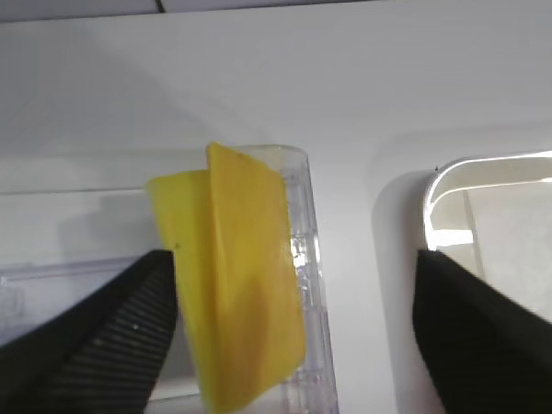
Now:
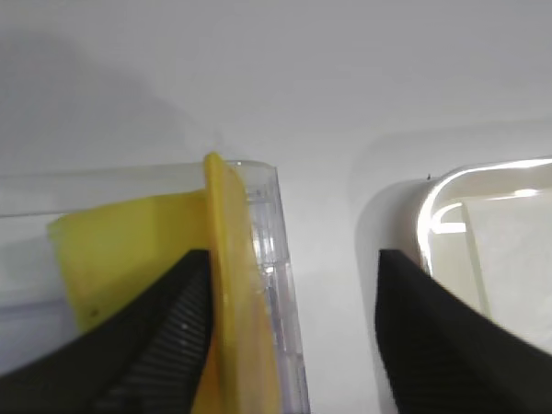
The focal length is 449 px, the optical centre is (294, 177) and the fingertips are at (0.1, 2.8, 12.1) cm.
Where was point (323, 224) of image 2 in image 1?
[345, 206]
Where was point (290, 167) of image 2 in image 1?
[319, 156]
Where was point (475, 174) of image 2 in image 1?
[472, 164]
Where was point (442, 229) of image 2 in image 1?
[444, 211]
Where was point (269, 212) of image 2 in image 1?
[300, 193]
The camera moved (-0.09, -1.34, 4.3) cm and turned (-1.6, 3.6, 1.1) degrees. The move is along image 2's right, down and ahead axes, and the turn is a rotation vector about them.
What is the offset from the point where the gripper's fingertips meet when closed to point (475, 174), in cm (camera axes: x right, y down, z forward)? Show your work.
In image 1: (472, 164)
Lens distortion: small
Without the rotation = (472, 164) rotated by (1.6, -3.6, -1.1) degrees = (440, 149)
Parallax in x = 440 - 475 = -35 px
Pixels from centre = 440 - 294 = 146 px
Depth = (focal length · move right - pixels from centre · move ahead) / parallax = (449 · (-0.09) - 146 · 4.3) / (-35) = (-40.41 - 627.8) / (-35) = -668.21 / (-35) = 19.1 cm
Right of the camera = (x - centre x) · depth / focal length = (475 - 294) · 19.1 / 449 = 7.7 cm
Down from the camera = (y - centre y) · depth / focal length = (174 - 177) · 19.1 / 449 = -0.1 cm
Offset = (right, down, depth) - fingertips = (7.7, -0.1, 19.1) - (0.1, 2.8, 12.1) = (7.6, -2.9, 7.0) cm
Would closing now pinch that exact spot? no
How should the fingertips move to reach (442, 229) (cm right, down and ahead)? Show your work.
In image 1: (444, 211)
Lens distortion: small
Without the rotation = (444, 211) rotated by (1.6, -3.6, -1.1) degrees = (414, 195)
Parallax in y = 195 - 229 = -34 px
Pixels from centre = 195 - 177 = 18 px
Depth = (focal length · move down - pixels from centre · move ahead) / parallax = (449 · (-1.34) - 18 · 4.3) / (-34) = (-601.66 - 77.4) / (-34) = -679.06 / (-34) = 20.0 cm
Right of the camera = (x - centre x) · depth / focal length = (442 - 294) · 20.0 / 449 = 6.6 cm
Down from the camera = (y - centre y) · depth / focal length = (229 - 177) · 20.0 / 449 = 2.3 cm
Offset = (right, down, depth) - fingertips = (6.6, 2.3, 20.0) - (0.1, 2.8, 12.1) = (6.5, -0.5, 7.9) cm
Would closing now pinch that exact spot? no
